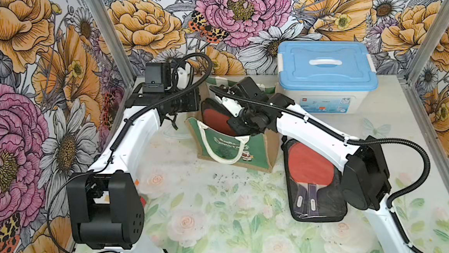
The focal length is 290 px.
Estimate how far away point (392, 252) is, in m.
0.640
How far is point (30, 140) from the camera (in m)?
0.731
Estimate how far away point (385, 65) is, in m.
1.248
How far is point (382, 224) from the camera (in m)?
0.602
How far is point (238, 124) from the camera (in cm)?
82.1
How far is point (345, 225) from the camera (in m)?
0.856
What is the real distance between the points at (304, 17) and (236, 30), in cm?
25.6
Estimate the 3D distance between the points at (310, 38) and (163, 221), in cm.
81.8
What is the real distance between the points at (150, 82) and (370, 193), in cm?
52.9
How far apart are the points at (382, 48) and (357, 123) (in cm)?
33.6
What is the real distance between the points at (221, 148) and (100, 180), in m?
0.508
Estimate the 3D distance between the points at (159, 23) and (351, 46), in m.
0.723
